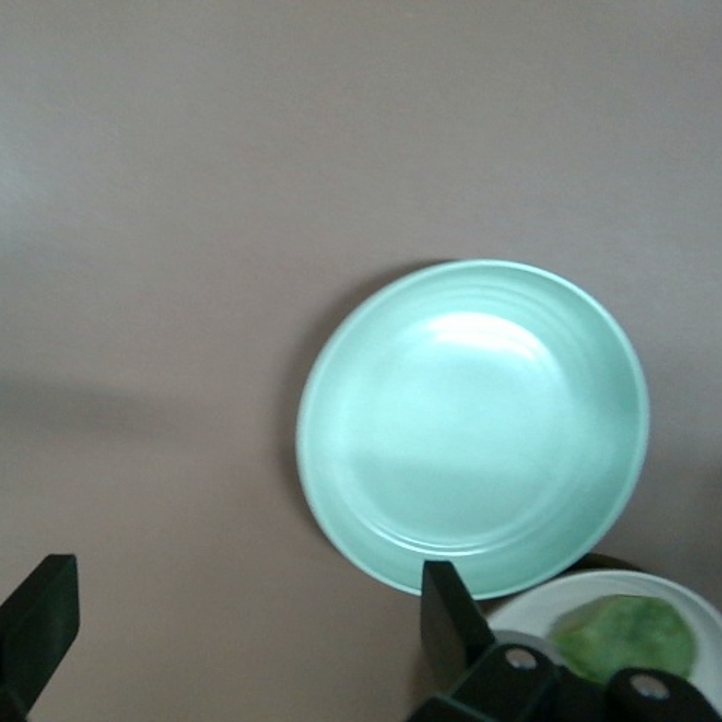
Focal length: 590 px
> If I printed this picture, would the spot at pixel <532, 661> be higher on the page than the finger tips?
no
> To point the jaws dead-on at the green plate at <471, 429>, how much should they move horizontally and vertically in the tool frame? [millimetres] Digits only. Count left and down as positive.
(-119, -9)
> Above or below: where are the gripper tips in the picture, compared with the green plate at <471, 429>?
below
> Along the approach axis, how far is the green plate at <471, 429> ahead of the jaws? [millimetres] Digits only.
183
